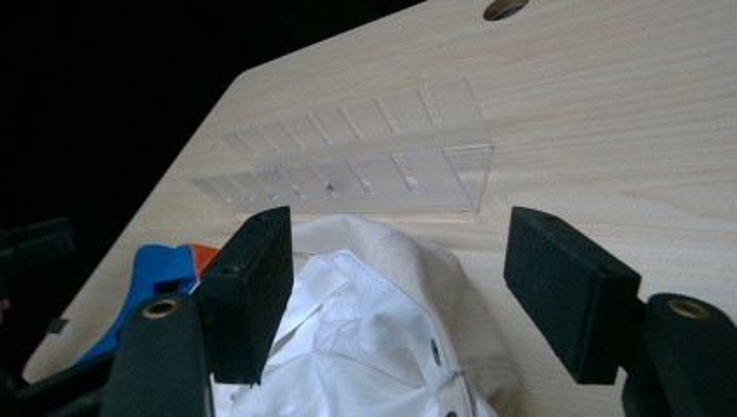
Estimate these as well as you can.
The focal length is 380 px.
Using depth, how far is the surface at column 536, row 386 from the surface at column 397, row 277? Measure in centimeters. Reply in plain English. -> Looks like 9.8 centimeters.
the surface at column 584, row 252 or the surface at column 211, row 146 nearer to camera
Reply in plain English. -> The surface at column 584, row 252 is closer to the camera.
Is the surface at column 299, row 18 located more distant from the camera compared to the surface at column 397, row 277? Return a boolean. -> true
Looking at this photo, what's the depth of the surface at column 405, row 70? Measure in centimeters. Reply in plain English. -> 42.8 centimeters or so.
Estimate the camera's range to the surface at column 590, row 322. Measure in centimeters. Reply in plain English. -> It's 7.0 centimeters away.
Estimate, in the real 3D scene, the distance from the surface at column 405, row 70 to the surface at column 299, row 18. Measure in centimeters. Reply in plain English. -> That's roughly 125.3 centimeters.
